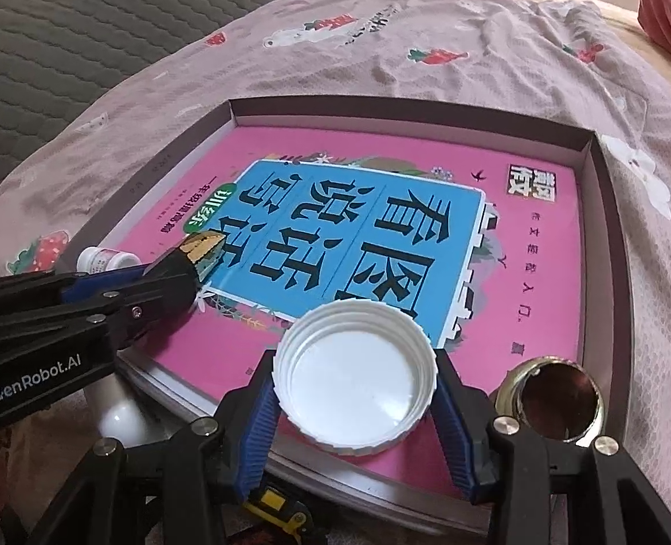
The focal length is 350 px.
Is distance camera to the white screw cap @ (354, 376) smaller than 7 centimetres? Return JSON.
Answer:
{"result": false}
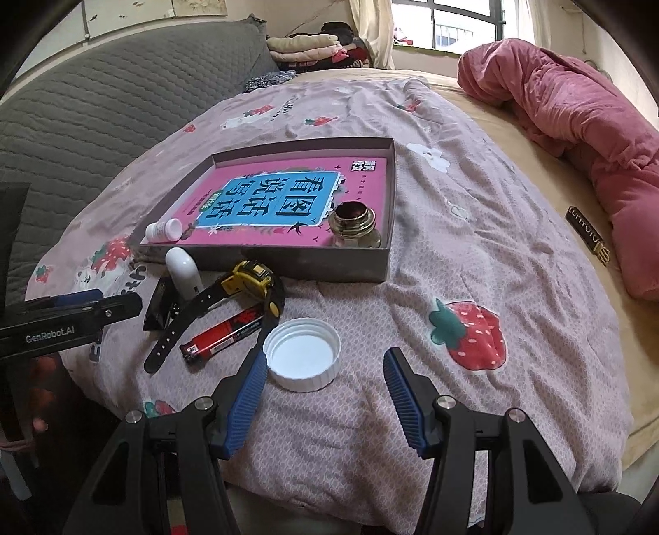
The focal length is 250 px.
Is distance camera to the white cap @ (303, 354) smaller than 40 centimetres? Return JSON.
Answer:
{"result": true}
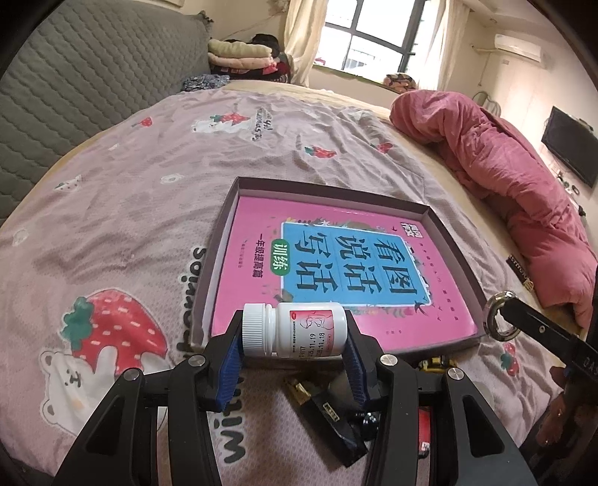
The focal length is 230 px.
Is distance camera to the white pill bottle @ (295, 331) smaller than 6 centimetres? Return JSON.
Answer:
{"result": false}
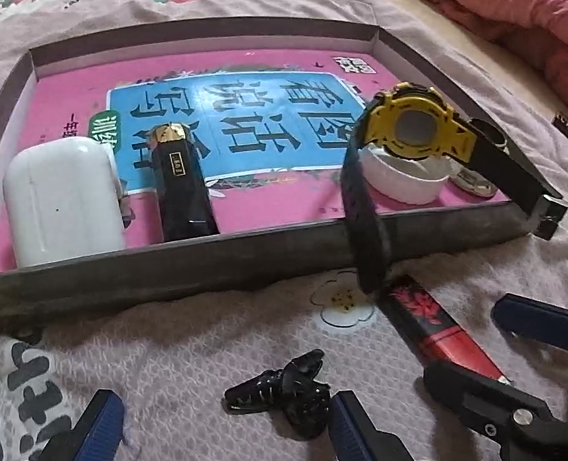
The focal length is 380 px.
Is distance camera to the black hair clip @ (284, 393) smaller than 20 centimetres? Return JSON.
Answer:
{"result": true}
